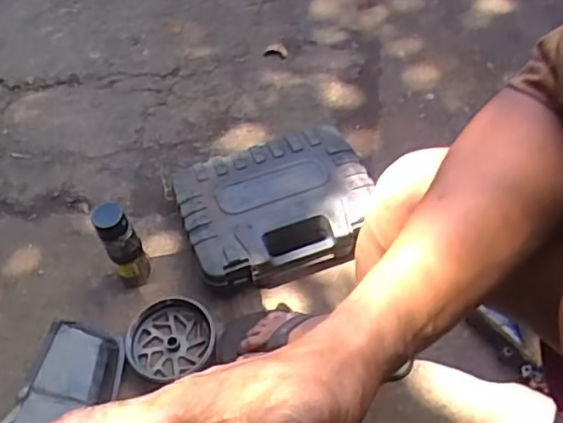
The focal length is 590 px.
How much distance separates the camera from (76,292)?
0.991 metres

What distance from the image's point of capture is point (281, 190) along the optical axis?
39.46 inches

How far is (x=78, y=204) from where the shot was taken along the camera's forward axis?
43.80 inches

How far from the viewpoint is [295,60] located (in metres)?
1.299

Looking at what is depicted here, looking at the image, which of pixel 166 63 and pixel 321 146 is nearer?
pixel 321 146

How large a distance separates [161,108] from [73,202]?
28.1 cm

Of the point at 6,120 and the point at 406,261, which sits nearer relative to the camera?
the point at 406,261

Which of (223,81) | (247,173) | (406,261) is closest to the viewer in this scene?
(406,261)

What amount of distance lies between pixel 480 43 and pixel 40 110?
3.145 ft

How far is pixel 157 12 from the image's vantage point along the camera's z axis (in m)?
1.429

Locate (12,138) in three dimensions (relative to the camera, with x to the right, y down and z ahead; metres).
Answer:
(-0.563, -0.153, 1.223)

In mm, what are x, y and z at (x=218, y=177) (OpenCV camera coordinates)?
(-111, -59, 1027)

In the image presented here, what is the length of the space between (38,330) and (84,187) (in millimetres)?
297

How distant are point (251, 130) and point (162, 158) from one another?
0.187 m

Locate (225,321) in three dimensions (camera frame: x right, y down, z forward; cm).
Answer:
(-8.8, 17.4, 93.2)

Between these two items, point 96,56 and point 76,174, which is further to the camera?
point 96,56

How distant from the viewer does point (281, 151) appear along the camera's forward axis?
3.466ft

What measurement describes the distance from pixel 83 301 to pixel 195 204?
0.244 m

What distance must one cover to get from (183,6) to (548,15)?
2.788 ft

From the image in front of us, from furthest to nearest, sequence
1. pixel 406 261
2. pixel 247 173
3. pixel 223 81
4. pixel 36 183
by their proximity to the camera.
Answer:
pixel 223 81, pixel 36 183, pixel 247 173, pixel 406 261

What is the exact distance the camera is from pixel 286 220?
0.953 meters

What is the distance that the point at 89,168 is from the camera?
116.0 centimetres

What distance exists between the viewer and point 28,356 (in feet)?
3.089
